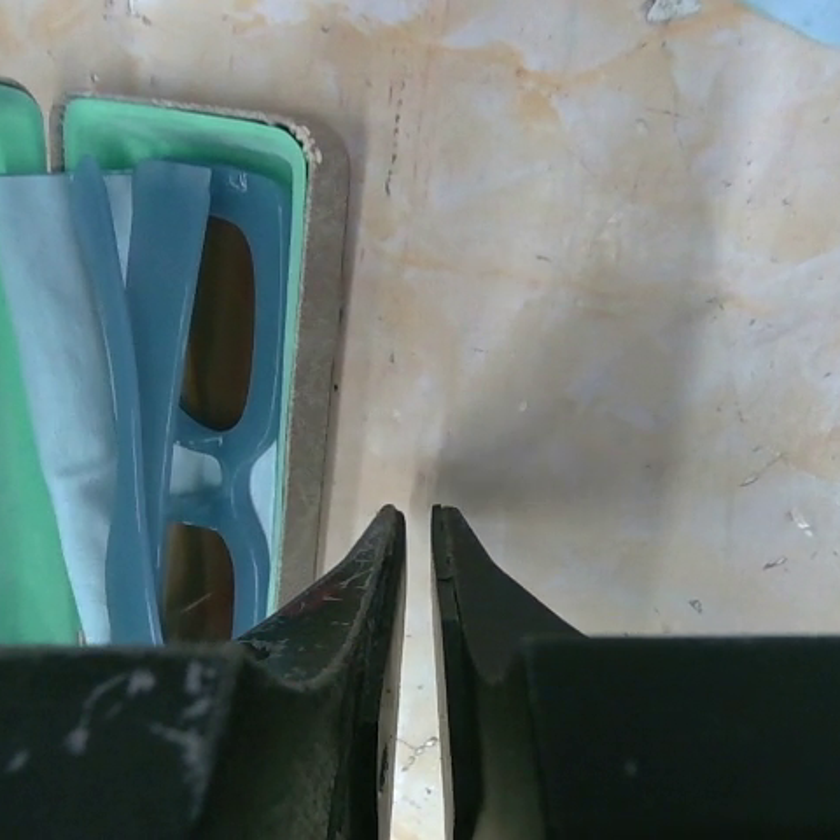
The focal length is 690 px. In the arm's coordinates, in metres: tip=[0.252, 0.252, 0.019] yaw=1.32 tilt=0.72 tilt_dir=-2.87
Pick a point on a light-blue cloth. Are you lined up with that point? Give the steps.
Light-blue cloth: pixel (826, 27)
Where the gripper would land if lowered vertically: (436, 506)
Offset right in the image ≈ 0.065 m
Offset up in the image ≈ 0.091 m
Image right, in the arm's axes = (cos(yaw), sin(yaw)) = (cos(1.32), sin(1.32)) = (0.248, 0.969)
Image up, in the arm's axes = (-sin(yaw), cos(yaw)) = (-0.969, 0.248)
Move = offset right × image right + offset up × image up = 0.065 × (0.248, 0.969) + 0.091 × (-0.969, 0.248) = (-0.072, 0.086) m
New position = tip + move = (0.252, 0.252) + (-0.072, 0.086) = (0.180, 0.338) m
Length of the move = √((-0.072)² + 0.086²) = 0.112 m
Lined up (within 0.02 m)? 0.112 ≥ 0.02, so no
